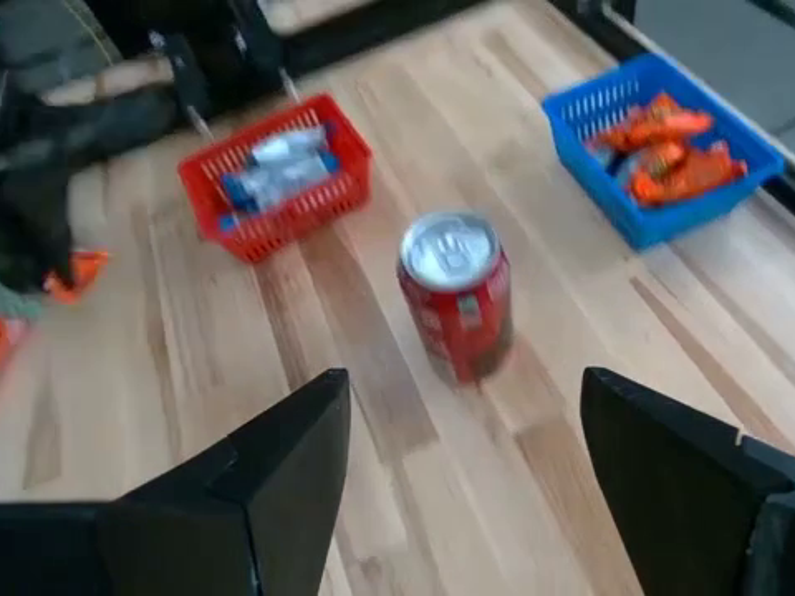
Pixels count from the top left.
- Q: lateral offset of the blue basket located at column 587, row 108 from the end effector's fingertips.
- right 0.129 meters
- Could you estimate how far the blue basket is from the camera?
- 0.463 meters
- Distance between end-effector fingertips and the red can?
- 0.181 meters
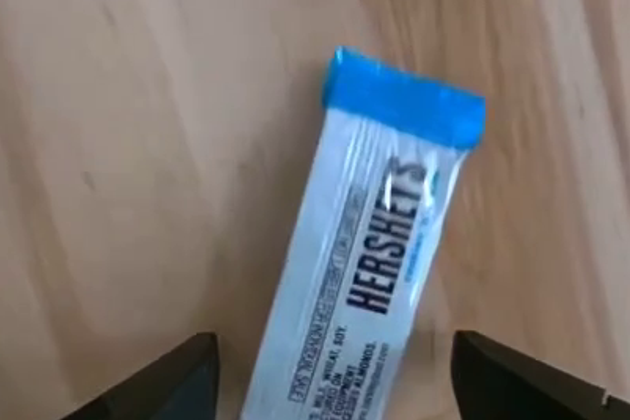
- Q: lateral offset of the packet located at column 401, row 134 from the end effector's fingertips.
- right 0.010 meters
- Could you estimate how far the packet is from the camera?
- 0.097 meters
